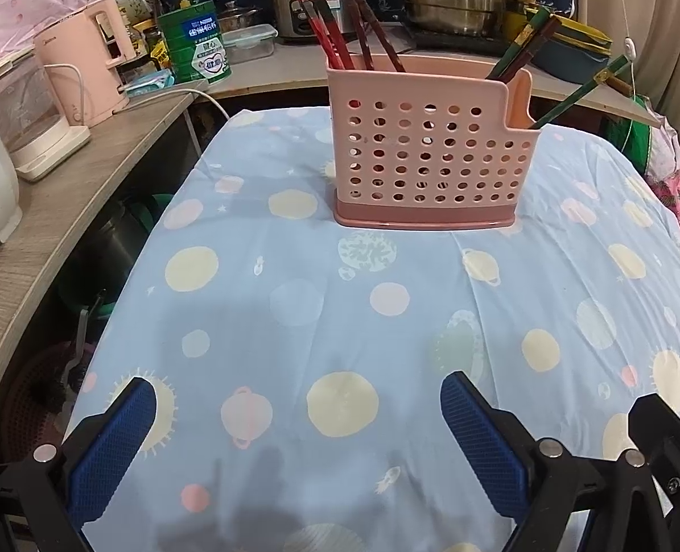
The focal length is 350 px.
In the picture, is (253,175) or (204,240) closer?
(204,240)

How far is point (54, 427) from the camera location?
1.475 ft

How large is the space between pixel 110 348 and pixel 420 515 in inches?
10.55

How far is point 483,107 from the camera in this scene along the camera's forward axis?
0.229m

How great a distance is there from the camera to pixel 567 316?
248 mm

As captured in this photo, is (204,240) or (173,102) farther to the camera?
(173,102)

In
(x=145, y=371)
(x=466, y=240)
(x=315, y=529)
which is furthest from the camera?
(x=466, y=240)

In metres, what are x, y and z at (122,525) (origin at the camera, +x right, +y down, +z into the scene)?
(-0.137, 0.169, 0.154)

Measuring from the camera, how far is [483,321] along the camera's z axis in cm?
25.2

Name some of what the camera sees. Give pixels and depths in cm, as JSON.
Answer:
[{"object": "pink perforated utensil holder", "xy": [431, 155], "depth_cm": 26.4}, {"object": "pink kettle", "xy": [89, 58], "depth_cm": 42.2}, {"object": "wooden counter", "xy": [55, 212], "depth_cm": 31.6}]

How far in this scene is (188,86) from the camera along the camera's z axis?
21.91 inches

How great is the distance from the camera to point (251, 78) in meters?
0.612

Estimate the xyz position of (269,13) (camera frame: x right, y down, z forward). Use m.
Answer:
(-0.192, -0.829, 0.858)

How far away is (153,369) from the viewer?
233 mm

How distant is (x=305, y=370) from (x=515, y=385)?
5.91 inches

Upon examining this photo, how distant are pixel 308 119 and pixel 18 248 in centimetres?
43.3

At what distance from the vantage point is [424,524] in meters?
0.164

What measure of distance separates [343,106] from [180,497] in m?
0.295
